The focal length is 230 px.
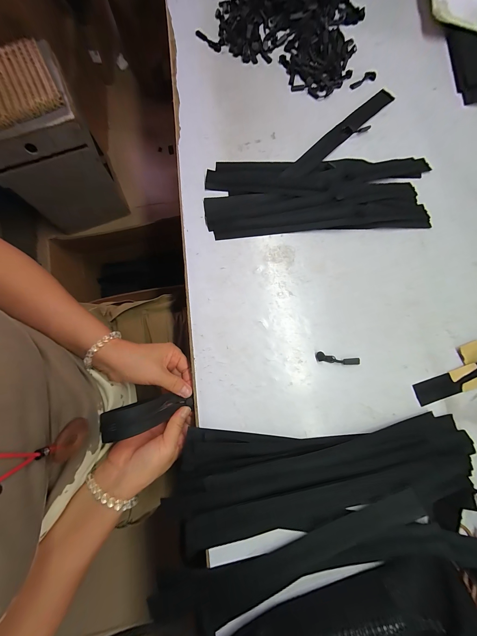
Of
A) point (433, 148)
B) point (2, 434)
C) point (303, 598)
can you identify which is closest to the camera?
point (2, 434)

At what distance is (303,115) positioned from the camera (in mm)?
412

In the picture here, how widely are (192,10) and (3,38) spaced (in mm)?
837

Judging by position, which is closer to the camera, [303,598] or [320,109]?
[303,598]

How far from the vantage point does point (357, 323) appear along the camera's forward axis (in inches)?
13.68

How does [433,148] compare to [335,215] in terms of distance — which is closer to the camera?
[335,215]

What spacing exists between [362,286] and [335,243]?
80 mm

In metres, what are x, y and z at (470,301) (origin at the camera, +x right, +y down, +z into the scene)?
(0.360, -0.026, 0.355)

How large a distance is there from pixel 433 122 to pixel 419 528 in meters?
0.65

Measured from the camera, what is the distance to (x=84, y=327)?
0.991ft

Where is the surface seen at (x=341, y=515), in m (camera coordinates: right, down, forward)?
(0.128, 0.247, 0.285)

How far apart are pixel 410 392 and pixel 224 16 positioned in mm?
753

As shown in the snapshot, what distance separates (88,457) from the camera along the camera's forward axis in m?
0.26

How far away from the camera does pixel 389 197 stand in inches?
14.81

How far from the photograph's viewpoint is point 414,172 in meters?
0.40

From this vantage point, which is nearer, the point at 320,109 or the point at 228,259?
the point at 228,259

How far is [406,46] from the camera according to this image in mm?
462

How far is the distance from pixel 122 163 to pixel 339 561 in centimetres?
179.9

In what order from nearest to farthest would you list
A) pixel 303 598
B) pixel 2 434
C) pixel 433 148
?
pixel 2 434 → pixel 303 598 → pixel 433 148

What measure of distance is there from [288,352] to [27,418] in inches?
11.20

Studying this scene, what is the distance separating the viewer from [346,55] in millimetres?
443

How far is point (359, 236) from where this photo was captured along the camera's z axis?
370mm

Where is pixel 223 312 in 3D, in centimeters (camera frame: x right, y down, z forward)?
(-2.3, -0.8, 34.2)
